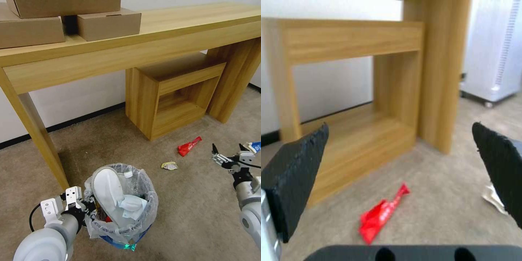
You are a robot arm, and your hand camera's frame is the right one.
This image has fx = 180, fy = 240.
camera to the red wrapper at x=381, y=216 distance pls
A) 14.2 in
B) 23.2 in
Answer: B
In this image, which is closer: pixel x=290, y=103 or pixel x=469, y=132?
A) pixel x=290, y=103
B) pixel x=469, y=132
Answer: A
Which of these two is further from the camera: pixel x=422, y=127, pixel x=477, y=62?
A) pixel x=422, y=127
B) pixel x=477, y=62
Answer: B
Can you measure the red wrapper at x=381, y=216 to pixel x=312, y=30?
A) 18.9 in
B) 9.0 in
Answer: A
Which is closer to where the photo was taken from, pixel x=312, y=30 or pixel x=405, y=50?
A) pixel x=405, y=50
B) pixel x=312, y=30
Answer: B
